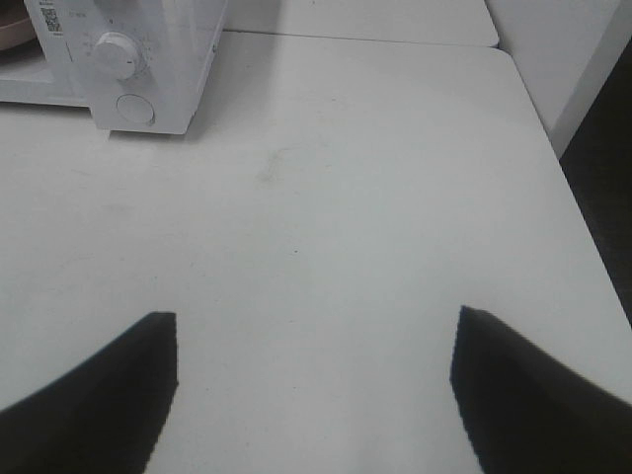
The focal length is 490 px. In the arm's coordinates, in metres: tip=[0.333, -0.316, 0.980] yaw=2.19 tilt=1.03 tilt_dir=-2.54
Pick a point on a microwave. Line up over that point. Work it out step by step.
Microwave: pixel (128, 59)
Where the gripper would land: below the picture
Offset right in the picture ≈ -0.151 m
Offset up in the picture ≈ 0.326 m
Picture right, in the arm's axes = (cos(yaw), sin(yaw)) = (cos(2.19), sin(2.19)) = (-0.580, 0.814)
Picture up, in the arm's axes = (-sin(yaw), cos(yaw)) = (-0.814, -0.580)
Move = offset right × picture right + offset up × picture up = -0.151 × (-0.580, 0.814) + 0.326 × (-0.814, -0.580) = (-0.178, -0.312) m
New position = tip + move = (0.333, -0.316) + (-0.178, -0.312) = (0.155, -0.628) m
Distance to move = √((-0.178)² + (-0.312)²) = 0.359 m
Lined up before the move (within 0.02 m)? 0.359 ≥ 0.02, so no
